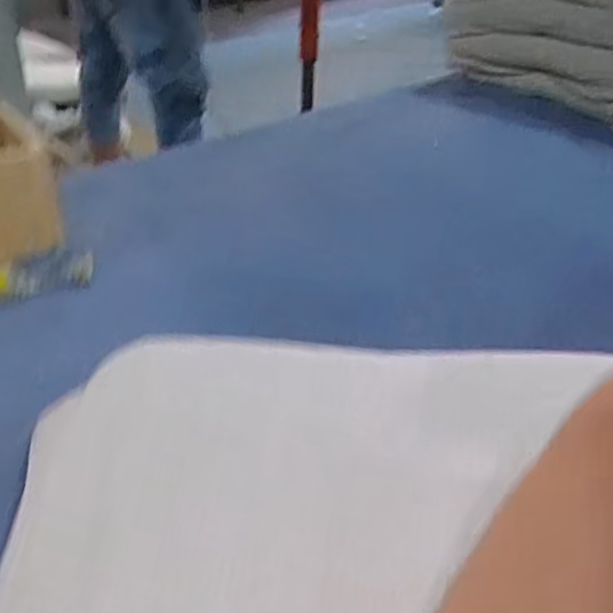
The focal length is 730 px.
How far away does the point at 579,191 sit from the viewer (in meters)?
1.155

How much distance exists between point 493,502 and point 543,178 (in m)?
0.801

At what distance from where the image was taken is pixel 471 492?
1.624 feet

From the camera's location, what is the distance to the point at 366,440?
1.734 feet

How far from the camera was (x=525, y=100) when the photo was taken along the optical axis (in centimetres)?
129.0

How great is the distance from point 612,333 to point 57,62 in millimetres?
2175

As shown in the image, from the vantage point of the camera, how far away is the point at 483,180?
1.204 metres

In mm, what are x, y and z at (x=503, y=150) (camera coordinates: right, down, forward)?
(323, -257, 1211)

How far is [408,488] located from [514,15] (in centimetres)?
105.0

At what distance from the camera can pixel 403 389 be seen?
0.567m

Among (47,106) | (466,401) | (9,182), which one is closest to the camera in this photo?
(466,401)

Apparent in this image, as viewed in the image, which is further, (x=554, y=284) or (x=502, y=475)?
(x=554, y=284)

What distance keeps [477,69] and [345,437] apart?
3.439ft

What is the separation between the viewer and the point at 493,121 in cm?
124.7

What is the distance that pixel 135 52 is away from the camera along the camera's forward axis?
4.632 feet

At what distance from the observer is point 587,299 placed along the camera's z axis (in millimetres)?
1138

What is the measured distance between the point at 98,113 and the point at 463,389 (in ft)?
4.882

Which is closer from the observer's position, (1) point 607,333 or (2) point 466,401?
(2) point 466,401

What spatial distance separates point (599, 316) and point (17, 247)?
2.750ft

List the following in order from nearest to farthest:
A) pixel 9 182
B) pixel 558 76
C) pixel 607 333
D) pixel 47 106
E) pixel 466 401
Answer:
pixel 466 401
pixel 9 182
pixel 607 333
pixel 558 76
pixel 47 106

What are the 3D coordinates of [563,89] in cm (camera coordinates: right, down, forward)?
(43.9, -37.2, 126.8)

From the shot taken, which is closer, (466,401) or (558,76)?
(466,401)

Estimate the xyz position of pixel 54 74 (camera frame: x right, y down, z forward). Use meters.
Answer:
(-0.925, -0.849, 2.594)
